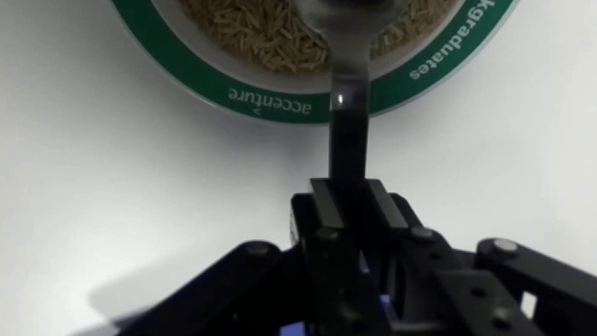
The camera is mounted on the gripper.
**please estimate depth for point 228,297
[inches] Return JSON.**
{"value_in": 4.0}

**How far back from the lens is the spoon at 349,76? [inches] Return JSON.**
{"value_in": 6.1}

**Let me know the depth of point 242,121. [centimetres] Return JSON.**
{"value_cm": 28.2}

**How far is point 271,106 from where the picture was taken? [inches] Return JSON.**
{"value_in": 8.5}

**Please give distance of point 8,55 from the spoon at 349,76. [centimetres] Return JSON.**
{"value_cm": 21.3}

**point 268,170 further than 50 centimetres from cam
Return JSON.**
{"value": false}

